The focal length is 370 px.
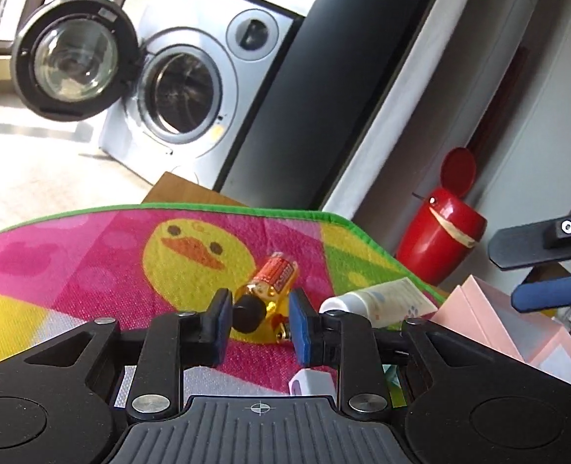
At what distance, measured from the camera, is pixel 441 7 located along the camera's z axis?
3.042ft

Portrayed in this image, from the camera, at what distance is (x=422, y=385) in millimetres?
73

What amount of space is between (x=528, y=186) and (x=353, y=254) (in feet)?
4.79

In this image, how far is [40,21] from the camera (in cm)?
89.0

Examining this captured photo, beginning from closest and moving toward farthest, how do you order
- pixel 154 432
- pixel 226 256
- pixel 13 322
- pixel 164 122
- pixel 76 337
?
pixel 154 432 < pixel 76 337 < pixel 13 322 < pixel 226 256 < pixel 164 122

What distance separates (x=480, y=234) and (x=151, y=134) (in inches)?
50.37

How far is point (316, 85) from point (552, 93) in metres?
1.13

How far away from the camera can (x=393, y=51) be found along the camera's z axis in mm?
1027

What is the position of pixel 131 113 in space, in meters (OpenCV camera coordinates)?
(-0.615, -0.469, 1.328)

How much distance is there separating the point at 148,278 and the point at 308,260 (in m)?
0.17

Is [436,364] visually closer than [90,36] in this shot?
Yes

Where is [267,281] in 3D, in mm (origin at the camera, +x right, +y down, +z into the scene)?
(-11, 31, 232)

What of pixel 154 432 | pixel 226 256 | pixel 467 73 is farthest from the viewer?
pixel 467 73

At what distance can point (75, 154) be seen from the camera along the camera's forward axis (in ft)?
4.36

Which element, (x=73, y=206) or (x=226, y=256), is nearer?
(x=226, y=256)

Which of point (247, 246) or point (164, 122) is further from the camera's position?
point (164, 122)

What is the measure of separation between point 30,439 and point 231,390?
142mm

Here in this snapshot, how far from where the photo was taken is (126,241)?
23.4 centimetres

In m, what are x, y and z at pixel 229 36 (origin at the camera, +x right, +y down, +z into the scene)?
(-0.186, -0.670, 1.132)

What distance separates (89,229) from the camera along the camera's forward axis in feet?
0.77

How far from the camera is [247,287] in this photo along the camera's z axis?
23.1cm

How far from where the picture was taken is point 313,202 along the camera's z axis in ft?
4.17

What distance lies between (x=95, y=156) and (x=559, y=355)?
1632 mm
